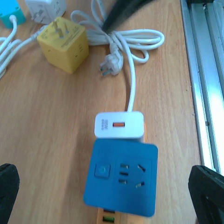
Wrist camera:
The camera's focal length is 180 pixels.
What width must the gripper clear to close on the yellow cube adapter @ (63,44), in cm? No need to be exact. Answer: 8 cm
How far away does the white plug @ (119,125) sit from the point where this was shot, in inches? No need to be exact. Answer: 7 in
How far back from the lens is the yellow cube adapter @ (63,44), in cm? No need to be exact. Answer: 28 cm
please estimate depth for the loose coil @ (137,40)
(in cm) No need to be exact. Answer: 31 cm
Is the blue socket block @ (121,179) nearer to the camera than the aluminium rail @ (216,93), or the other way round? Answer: The blue socket block
